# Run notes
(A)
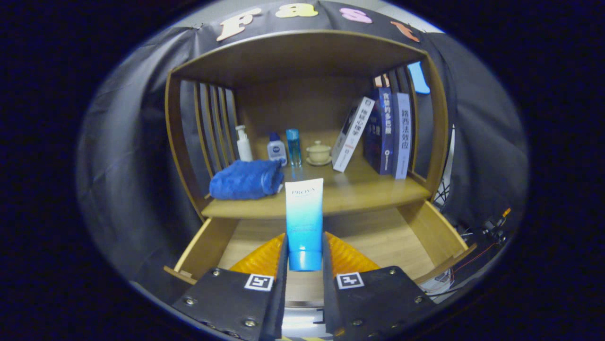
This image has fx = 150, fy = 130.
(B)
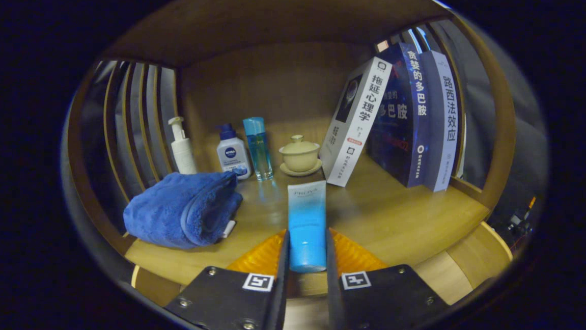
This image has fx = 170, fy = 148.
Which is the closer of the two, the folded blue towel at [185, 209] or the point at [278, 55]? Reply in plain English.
The folded blue towel at [185, 209], I think.
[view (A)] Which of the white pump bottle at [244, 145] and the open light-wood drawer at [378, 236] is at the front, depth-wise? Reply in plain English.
The open light-wood drawer is closer.
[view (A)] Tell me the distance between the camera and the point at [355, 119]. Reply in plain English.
369 mm, roughly.
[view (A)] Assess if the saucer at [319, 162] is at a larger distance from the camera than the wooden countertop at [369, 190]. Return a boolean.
True
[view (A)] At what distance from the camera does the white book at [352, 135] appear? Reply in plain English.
About 390 mm from the camera.
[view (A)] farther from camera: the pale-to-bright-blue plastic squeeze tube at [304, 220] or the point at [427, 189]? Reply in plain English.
That's the point at [427, 189].
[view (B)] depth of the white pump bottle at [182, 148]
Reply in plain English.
Depth: 286 mm.
